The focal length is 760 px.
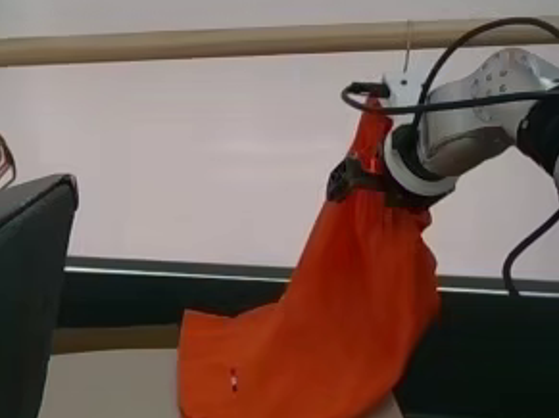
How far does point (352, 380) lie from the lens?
646 millimetres

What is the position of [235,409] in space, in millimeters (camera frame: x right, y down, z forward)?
(-38, 166, 638)

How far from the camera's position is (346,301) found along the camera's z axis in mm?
659

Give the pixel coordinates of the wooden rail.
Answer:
(218,46)

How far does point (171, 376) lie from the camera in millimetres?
711

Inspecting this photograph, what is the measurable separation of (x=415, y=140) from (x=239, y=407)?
0.865 feet

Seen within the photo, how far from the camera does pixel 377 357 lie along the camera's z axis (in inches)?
25.38

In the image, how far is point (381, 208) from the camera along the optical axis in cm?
62.9

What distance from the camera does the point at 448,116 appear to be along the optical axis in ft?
1.788

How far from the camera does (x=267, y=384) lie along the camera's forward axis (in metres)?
0.656

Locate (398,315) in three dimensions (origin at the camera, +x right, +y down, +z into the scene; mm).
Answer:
(97, 87, 634)

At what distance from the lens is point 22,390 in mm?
83

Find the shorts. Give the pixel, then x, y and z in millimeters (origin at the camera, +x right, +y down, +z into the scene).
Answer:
(312, 315), at (27, 92, 665)
